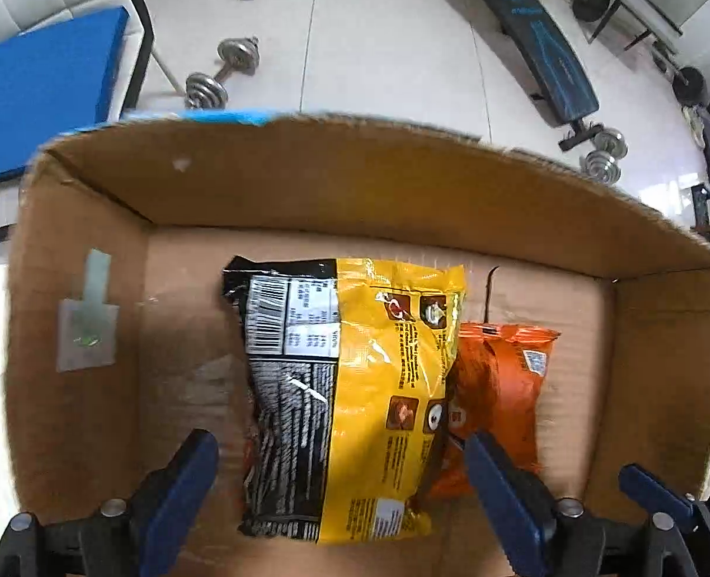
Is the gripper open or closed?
The gripper is open.
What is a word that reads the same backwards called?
It is called a palindrome.
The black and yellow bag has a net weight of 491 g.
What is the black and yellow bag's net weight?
491 g
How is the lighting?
Bright, with some glare.
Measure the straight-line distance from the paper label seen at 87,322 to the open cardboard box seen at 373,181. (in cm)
13.6
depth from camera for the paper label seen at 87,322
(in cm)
12.9
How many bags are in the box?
There are two bags in the box.
